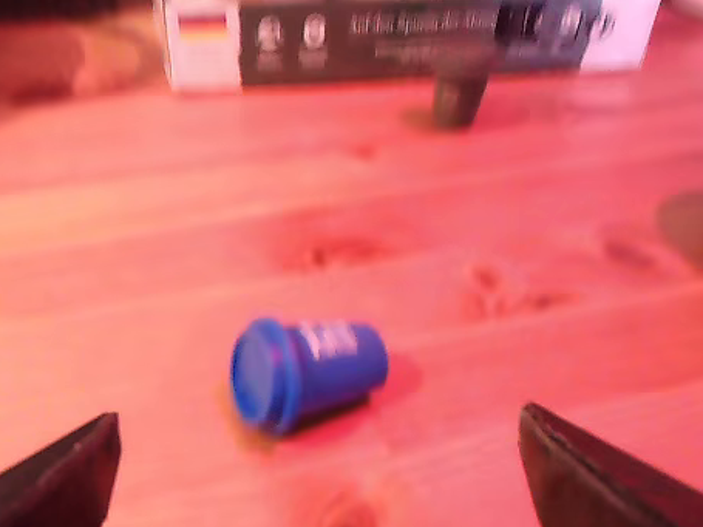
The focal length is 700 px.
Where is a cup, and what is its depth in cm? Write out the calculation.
Pixel: (298, 373)
Endpoints: (233, 375), (384, 381)
Size in pixels = sqrt((384 - 233)^2 + (381 - 375)^2) = 151 px
Actual size: about 4.8 cm
Distance = focal length * actual size / size in pixels = 700 * 4.8 / 151 = 22.3 cm
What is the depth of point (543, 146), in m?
0.38
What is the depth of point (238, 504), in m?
0.20
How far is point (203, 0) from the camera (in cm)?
38.7
